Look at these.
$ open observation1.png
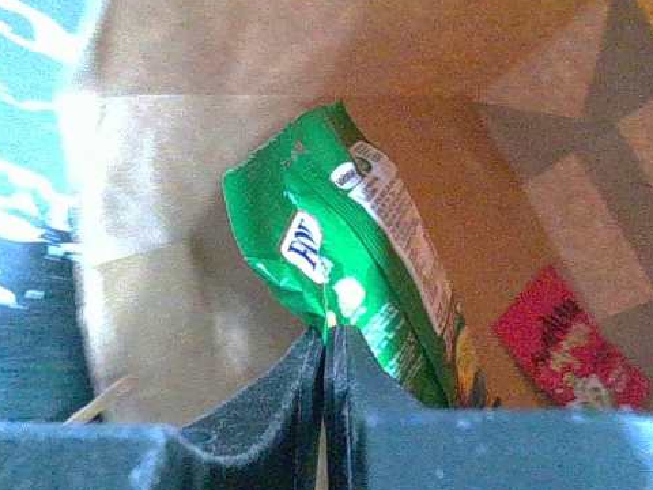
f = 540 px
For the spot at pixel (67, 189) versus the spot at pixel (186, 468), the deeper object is the spot at pixel (67, 189).
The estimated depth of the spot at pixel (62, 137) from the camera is 21.8 cm.
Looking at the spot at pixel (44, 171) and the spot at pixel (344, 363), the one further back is the spot at pixel (44, 171).
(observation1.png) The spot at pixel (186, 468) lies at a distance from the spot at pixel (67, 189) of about 19.5 cm.
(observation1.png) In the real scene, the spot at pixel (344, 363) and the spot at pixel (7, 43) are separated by 20.6 cm, point to point.
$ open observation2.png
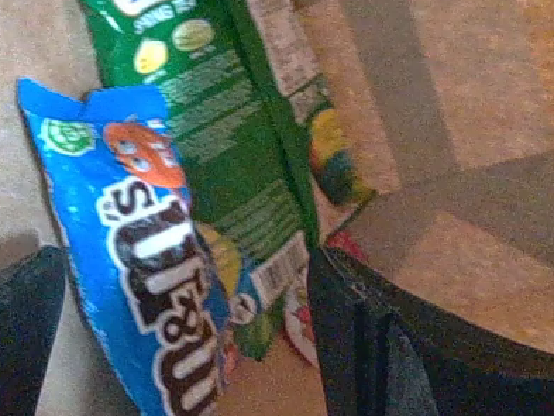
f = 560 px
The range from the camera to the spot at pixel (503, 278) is 29.5 cm.
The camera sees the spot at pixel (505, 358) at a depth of 7.3 cm.
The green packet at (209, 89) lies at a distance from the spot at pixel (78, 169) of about 7.6 cm.
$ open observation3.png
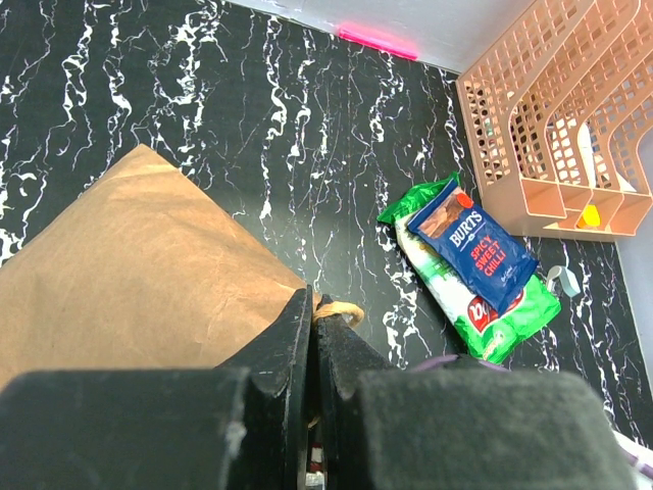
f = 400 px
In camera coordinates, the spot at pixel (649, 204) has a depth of 73.4 cm.
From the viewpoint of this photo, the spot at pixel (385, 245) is 60.6 cm away.
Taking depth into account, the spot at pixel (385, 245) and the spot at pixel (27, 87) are 51.6 cm apart.
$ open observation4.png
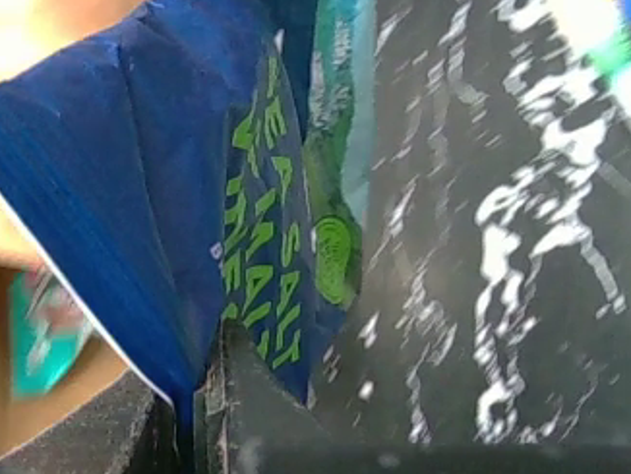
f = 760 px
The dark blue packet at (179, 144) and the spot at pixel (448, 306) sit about 31.1 cm from each other.
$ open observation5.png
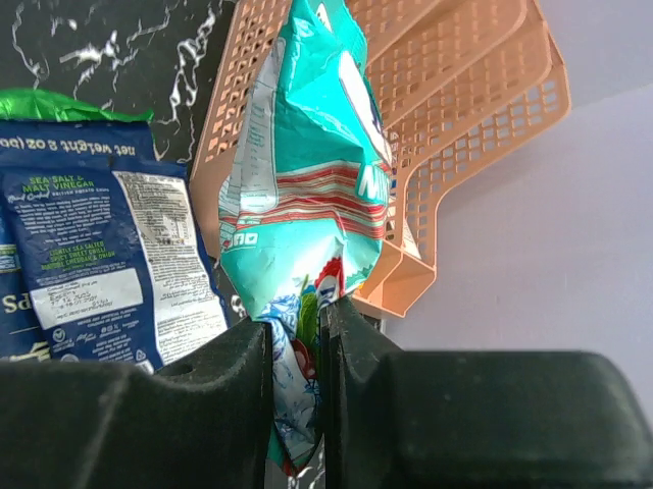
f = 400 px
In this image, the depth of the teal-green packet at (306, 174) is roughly 12.0 cm.
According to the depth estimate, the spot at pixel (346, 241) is 12.5 cm from the camera.
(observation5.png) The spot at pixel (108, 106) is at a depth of 34.7 cm.
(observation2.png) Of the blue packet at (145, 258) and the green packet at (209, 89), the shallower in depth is the blue packet.
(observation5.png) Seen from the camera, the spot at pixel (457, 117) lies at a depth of 50.9 cm.
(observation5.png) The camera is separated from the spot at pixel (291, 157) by 11.9 cm.
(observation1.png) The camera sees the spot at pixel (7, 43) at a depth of 22.5 cm.
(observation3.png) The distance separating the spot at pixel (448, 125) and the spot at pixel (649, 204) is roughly 40.1 cm.
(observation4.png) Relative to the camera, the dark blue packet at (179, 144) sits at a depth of 12.1 cm.
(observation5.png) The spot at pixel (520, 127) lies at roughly 52.6 cm from the camera.
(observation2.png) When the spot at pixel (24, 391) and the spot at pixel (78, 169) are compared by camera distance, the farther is the spot at pixel (78, 169).
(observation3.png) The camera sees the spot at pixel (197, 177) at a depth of 53.5 cm.
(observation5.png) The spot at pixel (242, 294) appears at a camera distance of 11.4 cm.
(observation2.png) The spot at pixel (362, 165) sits 28.7 cm from the camera.
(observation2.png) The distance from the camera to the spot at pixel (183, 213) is 17.7 cm.
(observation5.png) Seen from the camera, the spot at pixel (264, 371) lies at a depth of 7.1 cm.
